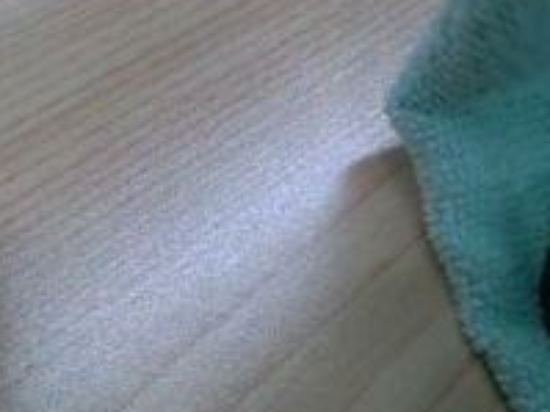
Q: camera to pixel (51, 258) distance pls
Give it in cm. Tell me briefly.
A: About 9.5 cm.
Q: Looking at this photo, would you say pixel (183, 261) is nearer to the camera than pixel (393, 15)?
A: Yes.
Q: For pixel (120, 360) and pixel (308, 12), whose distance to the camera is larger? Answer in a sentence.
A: The more distant is pixel (308, 12).
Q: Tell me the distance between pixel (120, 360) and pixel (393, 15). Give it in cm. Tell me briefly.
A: Somewhere around 8.6 cm.
